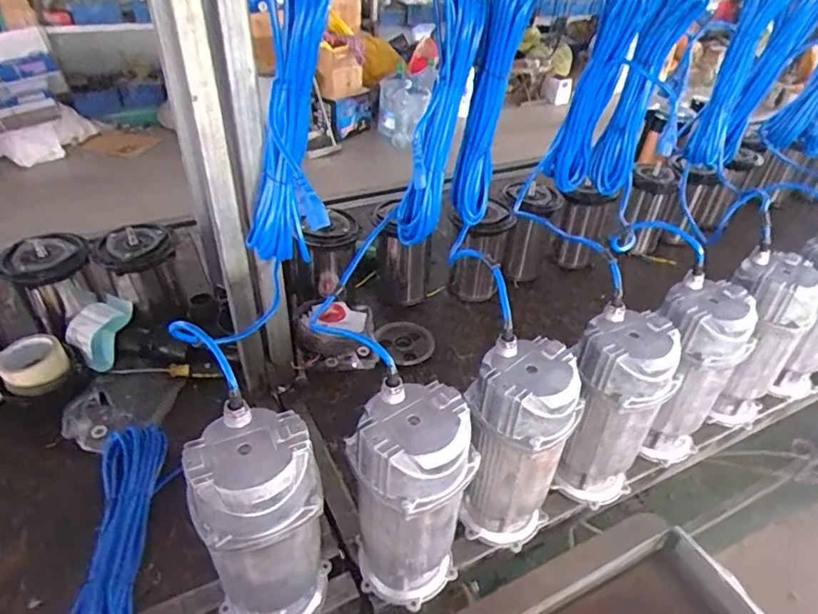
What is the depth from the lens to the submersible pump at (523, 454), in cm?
75.1
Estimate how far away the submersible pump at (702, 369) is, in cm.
88.3
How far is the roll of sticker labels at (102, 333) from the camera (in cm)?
99.3
